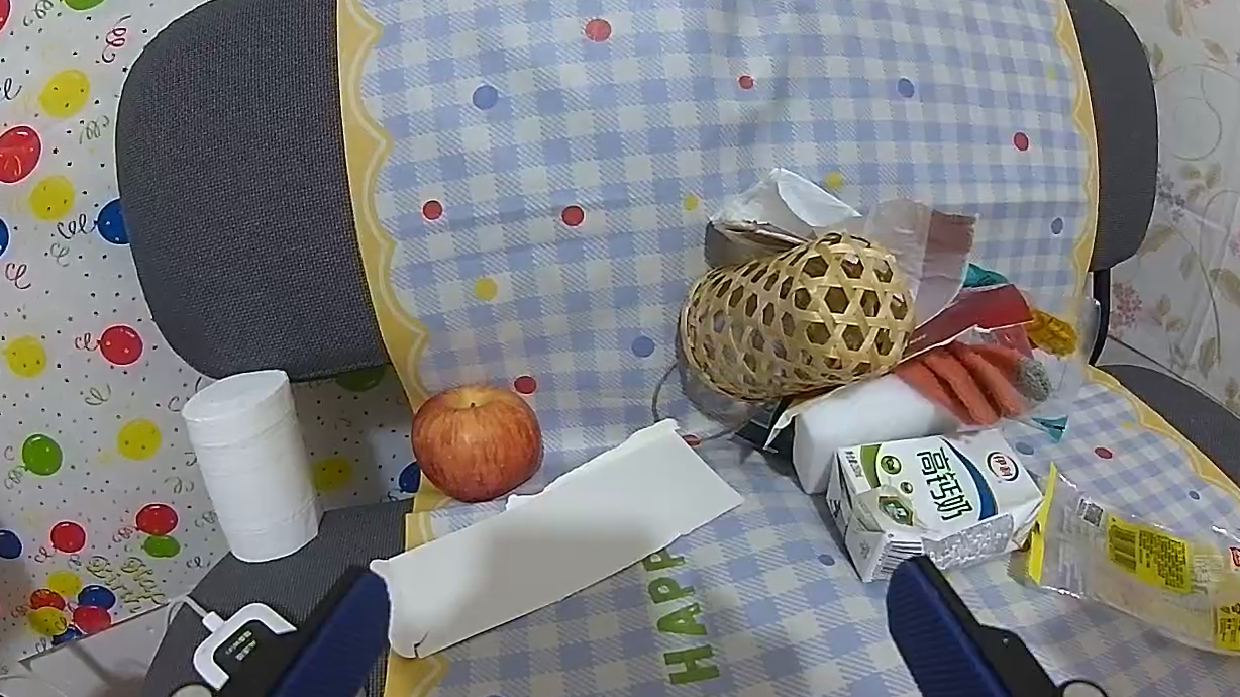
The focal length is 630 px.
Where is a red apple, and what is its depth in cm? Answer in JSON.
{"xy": [478, 441], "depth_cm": 36.3}
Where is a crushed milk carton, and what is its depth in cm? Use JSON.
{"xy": [932, 507], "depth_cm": 29.7}
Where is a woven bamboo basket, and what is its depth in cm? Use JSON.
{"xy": [796, 315], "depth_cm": 28.0}
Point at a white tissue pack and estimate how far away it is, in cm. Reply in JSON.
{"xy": [558, 537], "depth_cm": 35.0}
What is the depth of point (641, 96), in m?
0.336
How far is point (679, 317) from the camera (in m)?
0.392
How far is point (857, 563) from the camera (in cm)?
29.7
